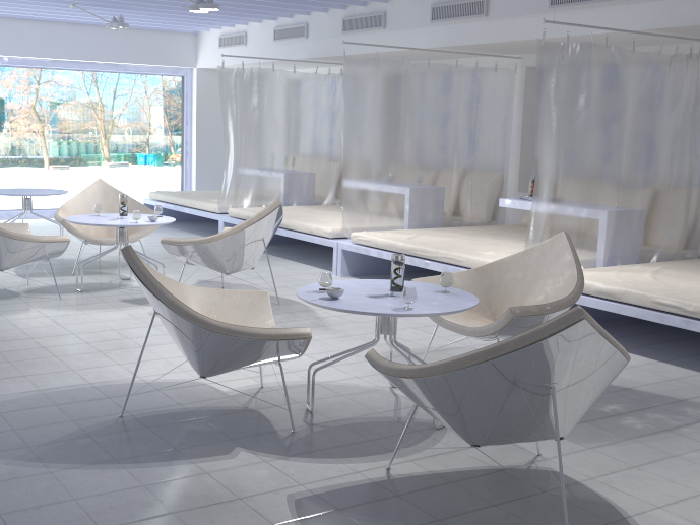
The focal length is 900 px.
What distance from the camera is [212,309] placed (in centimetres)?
430

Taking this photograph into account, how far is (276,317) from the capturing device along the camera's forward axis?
19.8 feet

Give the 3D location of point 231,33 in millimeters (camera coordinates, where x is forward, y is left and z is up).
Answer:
(11244, 1493, 2880)

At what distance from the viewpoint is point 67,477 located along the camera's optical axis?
3.22 m

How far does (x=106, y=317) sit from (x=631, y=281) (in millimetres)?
3318

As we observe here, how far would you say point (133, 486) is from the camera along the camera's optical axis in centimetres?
317

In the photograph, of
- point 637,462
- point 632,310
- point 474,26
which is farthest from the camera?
point 474,26

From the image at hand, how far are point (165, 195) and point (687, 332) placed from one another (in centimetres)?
661

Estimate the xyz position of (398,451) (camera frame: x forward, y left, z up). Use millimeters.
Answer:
(3637, -195, -760)

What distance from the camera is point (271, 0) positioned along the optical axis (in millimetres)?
8692

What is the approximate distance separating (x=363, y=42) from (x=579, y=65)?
3.47 m

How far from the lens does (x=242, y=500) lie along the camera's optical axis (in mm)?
3098

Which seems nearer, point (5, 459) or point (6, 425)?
point (5, 459)

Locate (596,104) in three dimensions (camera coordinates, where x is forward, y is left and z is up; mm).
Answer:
(6116, -1648, 1061)

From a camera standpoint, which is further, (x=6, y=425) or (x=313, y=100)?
(x=313, y=100)

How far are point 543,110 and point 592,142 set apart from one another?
0.50 m

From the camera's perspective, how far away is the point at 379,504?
3.12 m

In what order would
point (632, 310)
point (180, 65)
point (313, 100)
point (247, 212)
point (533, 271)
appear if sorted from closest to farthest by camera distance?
point (533, 271)
point (632, 310)
point (247, 212)
point (313, 100)
point (180, 65)

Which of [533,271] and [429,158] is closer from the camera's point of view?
[533,271]

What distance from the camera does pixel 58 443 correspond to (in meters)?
3.55

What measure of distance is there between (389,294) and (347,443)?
737 millimetres

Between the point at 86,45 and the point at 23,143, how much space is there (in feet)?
7.30

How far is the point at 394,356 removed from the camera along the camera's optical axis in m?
5.13
